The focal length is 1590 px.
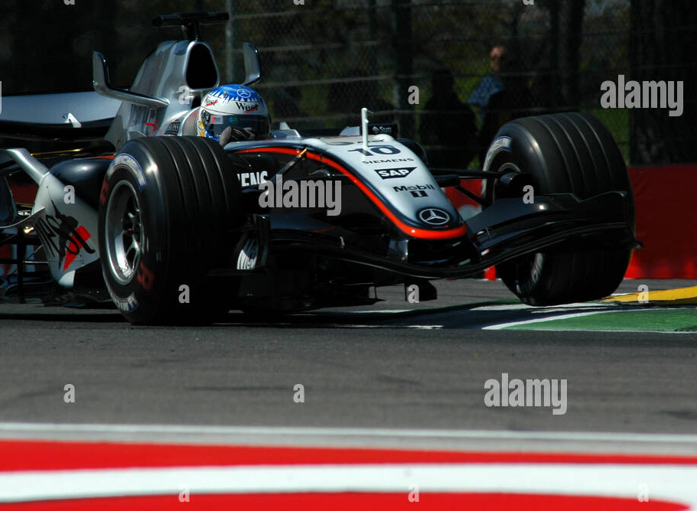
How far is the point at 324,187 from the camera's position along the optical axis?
25.9ft

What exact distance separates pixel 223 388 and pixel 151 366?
0.70 meters

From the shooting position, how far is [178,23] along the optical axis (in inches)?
372

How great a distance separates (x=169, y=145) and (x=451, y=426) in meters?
3.23

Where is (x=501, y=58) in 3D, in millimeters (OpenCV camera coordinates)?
(1167, -1504, 12184)

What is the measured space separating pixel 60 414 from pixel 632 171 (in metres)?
7.13

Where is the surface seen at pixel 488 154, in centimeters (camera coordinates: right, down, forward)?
(79, -57, 898)

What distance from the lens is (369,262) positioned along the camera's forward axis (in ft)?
24.4

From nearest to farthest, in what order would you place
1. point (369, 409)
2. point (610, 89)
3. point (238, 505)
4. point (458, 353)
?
1. point (238, 505)
2. point (369, 409)
3. point (458, 353)
4. point (610, 89)

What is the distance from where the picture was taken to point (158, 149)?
7.69m

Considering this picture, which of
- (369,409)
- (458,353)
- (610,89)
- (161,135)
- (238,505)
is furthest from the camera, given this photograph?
(610,89)

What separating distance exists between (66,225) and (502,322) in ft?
8.26

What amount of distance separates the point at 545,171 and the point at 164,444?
4133 mm

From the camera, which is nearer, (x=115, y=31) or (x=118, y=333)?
(x=118, y=333)

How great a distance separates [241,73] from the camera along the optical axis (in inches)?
509

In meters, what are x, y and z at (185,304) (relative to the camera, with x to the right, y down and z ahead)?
(-0.80, 0.24, 7.82)

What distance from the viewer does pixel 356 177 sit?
7.76 meters

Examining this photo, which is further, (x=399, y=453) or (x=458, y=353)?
(x=458, y=353)

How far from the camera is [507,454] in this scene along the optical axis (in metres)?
4.50

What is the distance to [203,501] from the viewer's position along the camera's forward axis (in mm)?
3987

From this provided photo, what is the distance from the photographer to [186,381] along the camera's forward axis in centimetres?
589

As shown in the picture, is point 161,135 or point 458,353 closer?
point 458,353

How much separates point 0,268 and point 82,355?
200 inches
